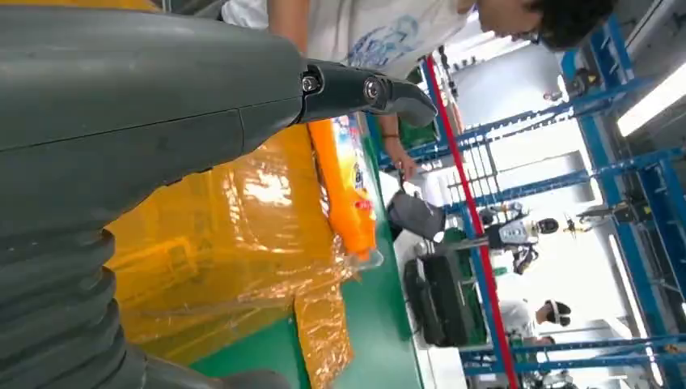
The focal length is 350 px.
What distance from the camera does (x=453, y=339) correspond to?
2.994ft

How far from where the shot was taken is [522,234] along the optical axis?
10.808 feet

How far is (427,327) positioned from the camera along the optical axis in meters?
0.835

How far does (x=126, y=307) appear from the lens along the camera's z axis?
0.772 feet

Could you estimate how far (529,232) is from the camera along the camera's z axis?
3310 millimetres

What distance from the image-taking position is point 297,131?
0.519 m

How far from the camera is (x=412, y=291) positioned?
2.728ft

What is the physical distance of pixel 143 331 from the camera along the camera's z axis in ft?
0.803
